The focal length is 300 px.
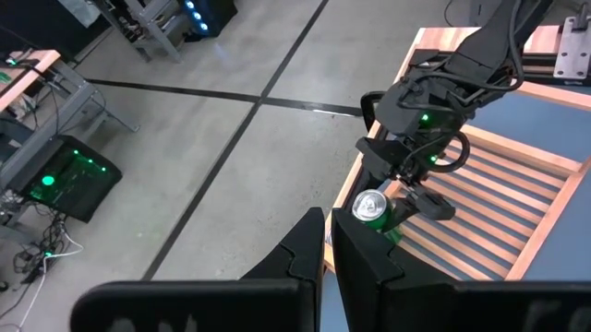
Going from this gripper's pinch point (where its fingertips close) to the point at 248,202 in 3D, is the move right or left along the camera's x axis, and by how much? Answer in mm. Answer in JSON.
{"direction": "left", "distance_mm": 321}

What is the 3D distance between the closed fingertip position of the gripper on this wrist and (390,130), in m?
0.288

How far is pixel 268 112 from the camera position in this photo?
91.31 inches

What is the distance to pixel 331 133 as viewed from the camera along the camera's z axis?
1950mm

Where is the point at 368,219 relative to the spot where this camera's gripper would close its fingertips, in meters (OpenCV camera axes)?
(0.100, 0.058, 0.355)

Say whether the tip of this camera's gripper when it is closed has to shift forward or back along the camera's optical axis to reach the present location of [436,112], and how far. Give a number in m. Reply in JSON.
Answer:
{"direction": "forward", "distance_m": 0.252}

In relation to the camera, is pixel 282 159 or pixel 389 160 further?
pixel 282 159

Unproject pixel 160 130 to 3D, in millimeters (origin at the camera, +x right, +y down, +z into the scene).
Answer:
(-1275, -361, 2751)

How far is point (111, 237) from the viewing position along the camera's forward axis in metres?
2.192

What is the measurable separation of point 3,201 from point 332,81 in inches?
103.43

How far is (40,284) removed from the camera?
86.27 inches

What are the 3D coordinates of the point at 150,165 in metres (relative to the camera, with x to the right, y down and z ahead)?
(-1.248, -0.033, 2.508)

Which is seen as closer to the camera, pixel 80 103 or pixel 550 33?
pixel 550 33

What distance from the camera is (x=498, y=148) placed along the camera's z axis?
56.7cm

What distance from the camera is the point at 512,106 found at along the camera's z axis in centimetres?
61.9

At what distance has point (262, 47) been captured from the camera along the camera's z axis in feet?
9.539

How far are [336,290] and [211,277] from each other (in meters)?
1.321

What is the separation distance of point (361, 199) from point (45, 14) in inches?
209.43

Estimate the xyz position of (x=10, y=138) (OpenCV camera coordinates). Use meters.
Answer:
(-2.184, -0.234, 2.246)

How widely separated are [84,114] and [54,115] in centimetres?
39.6

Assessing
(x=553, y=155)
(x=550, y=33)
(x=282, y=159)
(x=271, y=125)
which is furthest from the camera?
(x=271, y=125)

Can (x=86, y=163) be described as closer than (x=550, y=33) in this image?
No

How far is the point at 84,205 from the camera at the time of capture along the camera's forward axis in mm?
2392

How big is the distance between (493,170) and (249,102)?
7.023 feet

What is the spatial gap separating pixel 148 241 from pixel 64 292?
70.3 cm

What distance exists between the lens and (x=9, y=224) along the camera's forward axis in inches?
93.15

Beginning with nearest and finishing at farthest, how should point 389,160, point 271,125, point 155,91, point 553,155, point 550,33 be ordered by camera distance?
point 389,160, point 553,155, point 550,33, point 271,125, point 155,91
